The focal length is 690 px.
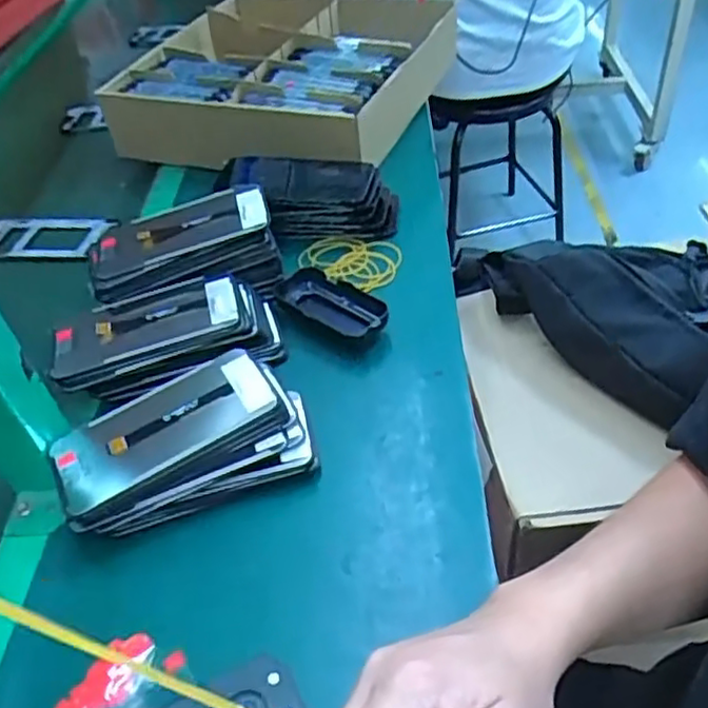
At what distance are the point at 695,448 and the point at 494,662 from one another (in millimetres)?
216

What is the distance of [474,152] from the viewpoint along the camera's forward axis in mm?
2107

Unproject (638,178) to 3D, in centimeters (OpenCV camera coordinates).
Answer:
(94.6, -58.2, 228.9)

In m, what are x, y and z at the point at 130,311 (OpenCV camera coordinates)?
(-0.195, -0.037, 0.600)

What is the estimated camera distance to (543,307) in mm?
641

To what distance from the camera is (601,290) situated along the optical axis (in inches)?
22.71

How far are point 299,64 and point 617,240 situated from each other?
5.188ft

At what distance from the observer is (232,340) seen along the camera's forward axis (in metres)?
0.571

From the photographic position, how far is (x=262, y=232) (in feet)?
2.020

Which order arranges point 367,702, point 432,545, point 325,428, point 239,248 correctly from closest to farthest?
point 367,702
point 432,545
point 325,428
point 239,248

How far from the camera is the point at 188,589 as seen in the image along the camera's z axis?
44.8 cm

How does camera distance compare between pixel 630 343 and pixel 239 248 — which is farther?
pixel 239 248

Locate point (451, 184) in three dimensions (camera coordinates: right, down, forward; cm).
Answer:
(28.6, -49.6, 202.2)

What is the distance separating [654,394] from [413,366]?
0.617 feet

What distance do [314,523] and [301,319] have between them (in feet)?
0.673

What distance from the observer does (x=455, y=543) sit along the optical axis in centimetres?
45.6

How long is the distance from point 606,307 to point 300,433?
0.894ft

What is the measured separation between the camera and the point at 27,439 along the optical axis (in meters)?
0.484

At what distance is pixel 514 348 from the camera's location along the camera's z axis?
2.161 ft

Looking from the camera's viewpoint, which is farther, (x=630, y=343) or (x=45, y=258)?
(x=45, y=258)

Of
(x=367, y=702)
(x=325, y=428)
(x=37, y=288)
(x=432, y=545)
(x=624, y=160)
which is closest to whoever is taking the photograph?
(x=367, y=702)

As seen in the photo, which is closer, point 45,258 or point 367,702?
point 367,702

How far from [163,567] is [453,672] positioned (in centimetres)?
23.8
